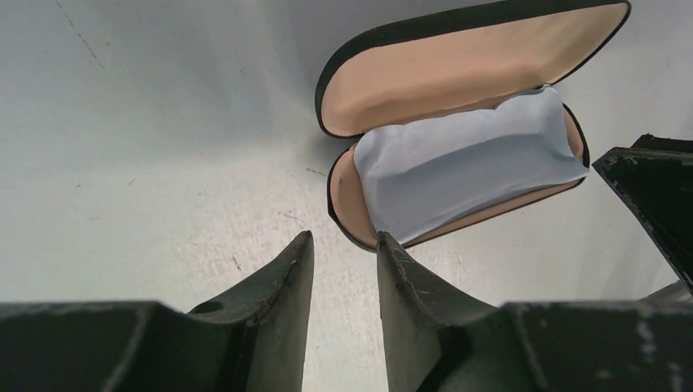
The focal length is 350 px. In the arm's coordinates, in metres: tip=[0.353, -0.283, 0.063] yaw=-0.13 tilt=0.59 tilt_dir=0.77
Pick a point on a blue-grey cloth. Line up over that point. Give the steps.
Blue-grey cloth: pixel (444, 167)
Going straight down, the gripper lands at: (327, 217)
Gap right in the image ~ 0.068 m
Gap up in the image ~ 0.015 m
Image right, in the arm's axes = (cos(yaw), sin(yaw)) = (cos(-0.13), sin(-0.13)) = (0.992, -0.130)
Image up, in the arm's axes = (-sin(yaw), cos(yaw)) = (0.130, 0.992)
Move = gap right * image right + gap up * image up = 0.068 * (0.992, -0.130) + 0.015 * (0.130, 0.992) = (0.069, 0.006) m
Target = tip + move = (0.353, -0.283) + (0.069, 0.006) = (0.422, -0.277) m
Length of the move = sqrt(0.069**2 + 0.006**2) = 0.069 m
Lined up before the move (within 0.02 m)? 0.069 >= 0.02, so no
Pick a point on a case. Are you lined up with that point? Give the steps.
Case: pixel (436, 64)
Going straight down, the gripper lands at: (327, 217)
Gap right in the image ~ 0.050 m
Gap up in the image ~ 0.067 m
Image right, in the arm's axes = (cos(yaw), sin(yaw)) = (cos(-0.13), sin(-0.13)) = (0.992, -0.130)
Image up, in the arm's axes = (-sin(yaw), cos(yaw)) = (0.130, 0.992)
Move = gap right * image right + gap up * image up = 0.050 * (0.992, -0.130) + 0.067 * (0.130, 0.992) = (0.058, 0.060) m
Target = tip + move = (0.353, -0.283) + (0.058, 0.060) = (0.411, -0.223) m
Length of the move = sqrt(0.058**2 + 0.060**2) = 0.083 m
Lined up (within 0.02 m)? 0.083 >= 0.02, so no
